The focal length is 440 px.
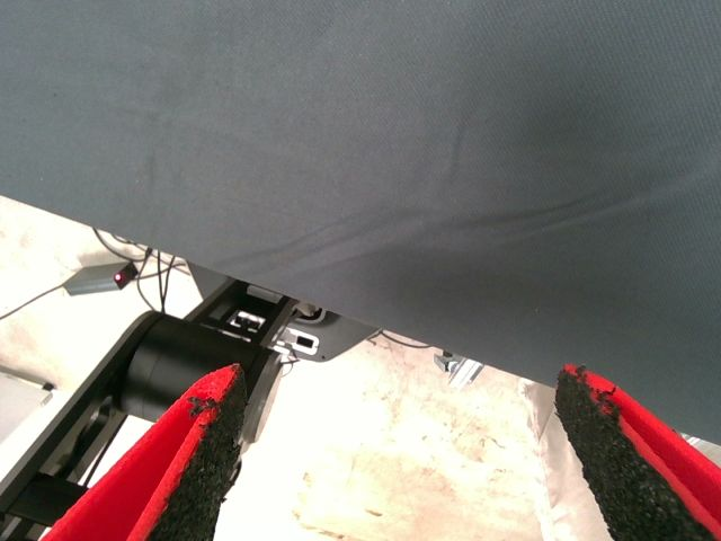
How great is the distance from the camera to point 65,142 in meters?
0.184

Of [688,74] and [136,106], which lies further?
[136,106]

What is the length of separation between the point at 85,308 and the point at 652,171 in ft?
6.093

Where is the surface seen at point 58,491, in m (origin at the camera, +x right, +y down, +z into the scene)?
(-0.275, 0.192, 0.385)

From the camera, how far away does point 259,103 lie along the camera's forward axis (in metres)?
0.161

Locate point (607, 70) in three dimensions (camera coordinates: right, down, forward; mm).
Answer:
(77, -66, 136)

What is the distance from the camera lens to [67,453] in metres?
0.414

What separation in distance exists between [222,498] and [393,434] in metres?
1.737

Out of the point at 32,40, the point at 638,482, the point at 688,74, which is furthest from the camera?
the point at 32,40

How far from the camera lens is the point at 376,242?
185 millimetres

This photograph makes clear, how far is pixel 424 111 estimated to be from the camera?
15.3 cm

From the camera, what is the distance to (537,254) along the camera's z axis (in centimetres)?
17.5

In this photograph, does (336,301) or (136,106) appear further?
(336,301)

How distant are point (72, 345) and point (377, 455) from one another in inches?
52.42

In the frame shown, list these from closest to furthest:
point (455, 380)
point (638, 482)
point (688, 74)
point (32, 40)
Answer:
point (638, 482) → point (688, 74) → point (32, 40) → point (455, 380)

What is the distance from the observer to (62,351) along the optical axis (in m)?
1.788

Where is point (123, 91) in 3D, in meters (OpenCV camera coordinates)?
(-0.094, -0.073, 0.167)

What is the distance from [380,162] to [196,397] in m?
0.114

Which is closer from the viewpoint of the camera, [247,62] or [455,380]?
[247,62]

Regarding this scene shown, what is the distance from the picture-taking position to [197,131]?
0.560ft

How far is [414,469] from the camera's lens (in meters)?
1.824

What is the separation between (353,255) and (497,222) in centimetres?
6.1
